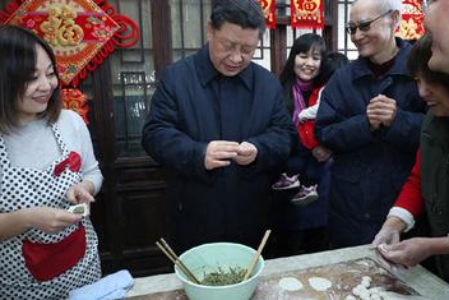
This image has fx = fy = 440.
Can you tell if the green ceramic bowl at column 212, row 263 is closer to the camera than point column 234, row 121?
yes
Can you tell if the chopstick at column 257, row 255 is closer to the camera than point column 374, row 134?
yes
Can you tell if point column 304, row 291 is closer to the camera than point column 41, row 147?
yes
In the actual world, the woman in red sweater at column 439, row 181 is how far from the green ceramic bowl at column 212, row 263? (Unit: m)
about 0.77m
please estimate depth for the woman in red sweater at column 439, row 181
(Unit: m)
about 1.41m
